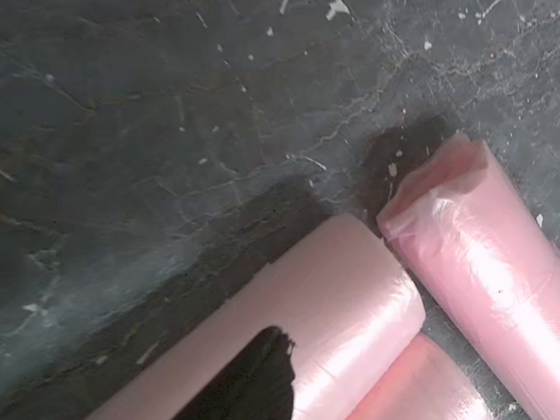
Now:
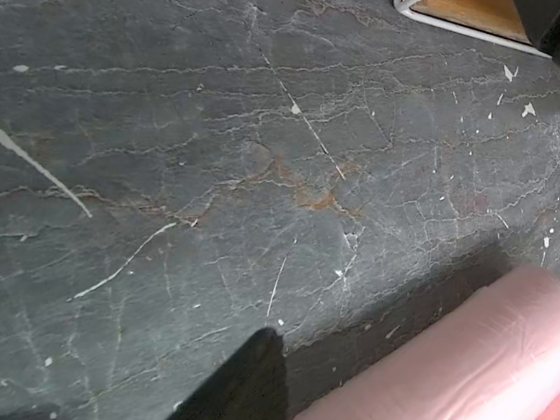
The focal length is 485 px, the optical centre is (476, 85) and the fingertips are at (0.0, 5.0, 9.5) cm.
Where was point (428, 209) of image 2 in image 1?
[181, 180]
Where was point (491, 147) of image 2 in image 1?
[280, 72]
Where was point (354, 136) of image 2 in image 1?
[18, 117]
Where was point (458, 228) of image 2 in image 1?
[238, 192]
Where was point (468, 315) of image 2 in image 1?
[242, 307]
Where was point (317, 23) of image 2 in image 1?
out of view
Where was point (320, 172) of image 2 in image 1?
out of view
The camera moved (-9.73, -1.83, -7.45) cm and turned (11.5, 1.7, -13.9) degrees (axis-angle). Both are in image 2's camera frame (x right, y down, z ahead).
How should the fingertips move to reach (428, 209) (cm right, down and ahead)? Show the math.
In image 1: (181, 180)
Lens distortion: small
Corrected for the turn = (181, 180) rotated by (-11.5, -1.7, 13.9) degrees = (119, 206)
Parallax in x = 119 - 428 = -309 px
Pixels from centre = 119 - 476 = -357 px
Depth = (focal length · move right - pixels from centre · move ahead) / parallax = (485 · (-9.73) - (-357) · (-7.45)) / (-309) = (-4719.05 - 2659.65) / (-309) = -7378.7 / (-309) = 23.9 cm
Right of the camera ≈ -2.4 cm
Down from the camera ≈ 5.7 cm
From the fingertips = (right, down, depth) - fingertips = (-2.4, 5.7, 23.9) - (0.0, 5.0, 9.5) = (-2.4, 0.7, 14.4) cm
Would the fingertips close on that exact spot? no
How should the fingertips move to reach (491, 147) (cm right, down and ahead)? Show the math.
In image 1: (280, 72)
Lens distortion: small
Corrected for the turn = (280, 72) rotated by (-11.5, -1.7, 13.9) degrees = (259, 120)
Parallax in x = 259 - 491 = -232 px
Pixels from centre = 259 - 476 = -217 px
Depth = (focal length · move right - pixels from centre · move ahead) / parallax = (485 · (-9.73) - (-217) · (-7.45)) / (-232) = (-4719.05 - 1616.65) / (-232) = -6335.7 / (-232) = 27.3 cm
Right of the camera ≈ 0.8 cm
Down from the camera ≈ 3.3 cm
From the fingertips = (right, down, depth) - fingertips = (0.8, 3.3, 27.3) - (0.0, 5.0, 9.5) = (0.8, -1.7, 17.8) cm
Would the fingertips close on that exact spot? no
